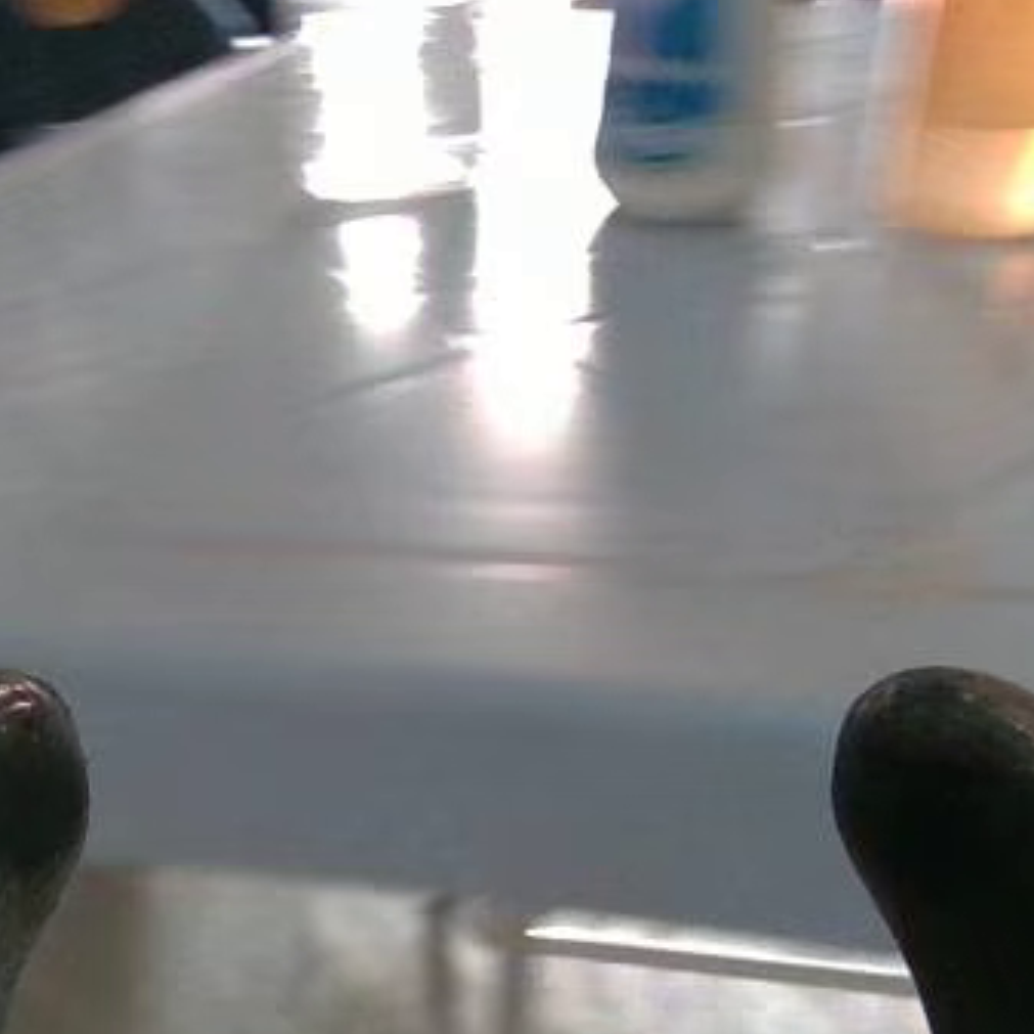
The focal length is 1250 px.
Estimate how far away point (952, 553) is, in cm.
18.9
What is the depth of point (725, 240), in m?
0.322
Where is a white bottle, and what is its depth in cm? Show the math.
Pixel: (694, 75)
Edge pixels: (608, 68), (770, 82)
Size in the image = √((770 - 608)² + (82 - 68)²) = 163 px
Real size ≈ 4.3 cm
Depth = focal length × real size / size in the image = 1250 × 4.3 / 163 = 33.0 cm
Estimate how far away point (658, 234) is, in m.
0.329
